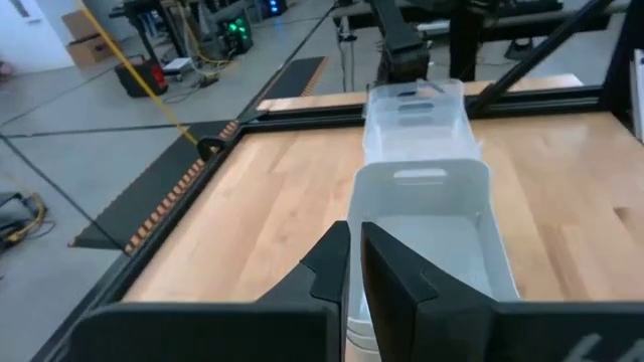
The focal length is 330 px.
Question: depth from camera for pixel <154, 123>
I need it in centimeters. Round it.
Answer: Roughly 305 centimeters

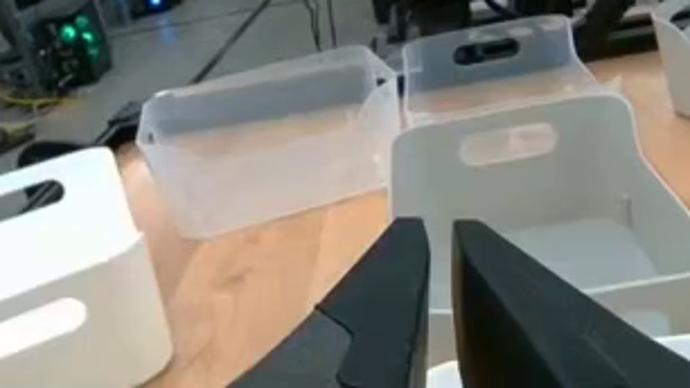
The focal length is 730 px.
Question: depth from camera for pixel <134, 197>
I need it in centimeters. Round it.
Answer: Roughly 66 centimeters

